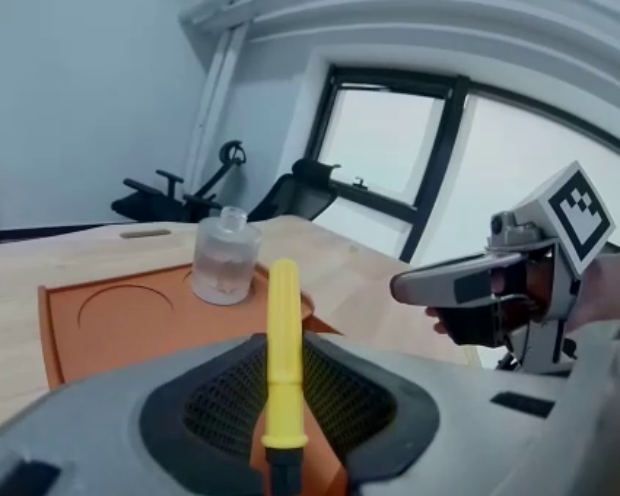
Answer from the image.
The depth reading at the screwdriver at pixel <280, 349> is 4 inches.
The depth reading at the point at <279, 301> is 5 inches.
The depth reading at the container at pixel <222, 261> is 7 inches.
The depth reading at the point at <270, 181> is 56 inches.
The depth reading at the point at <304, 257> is 23 inches.
